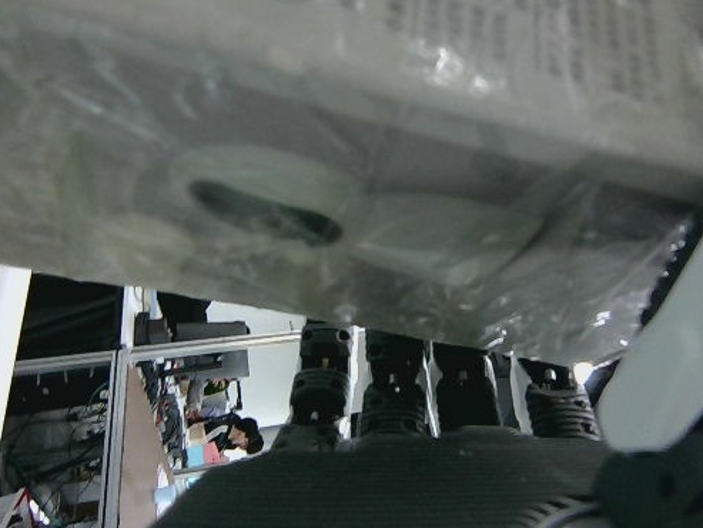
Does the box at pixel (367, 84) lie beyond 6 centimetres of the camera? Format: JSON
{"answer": true}
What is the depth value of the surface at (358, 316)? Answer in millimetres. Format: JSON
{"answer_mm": 171}
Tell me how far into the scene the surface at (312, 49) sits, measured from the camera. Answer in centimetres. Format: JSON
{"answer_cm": 10.0}
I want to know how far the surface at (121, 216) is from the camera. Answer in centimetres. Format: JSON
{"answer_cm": 14.1}
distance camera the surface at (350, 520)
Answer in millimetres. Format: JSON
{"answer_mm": 96}
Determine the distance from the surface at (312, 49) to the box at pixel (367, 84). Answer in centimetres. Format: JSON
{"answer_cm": 1.0}
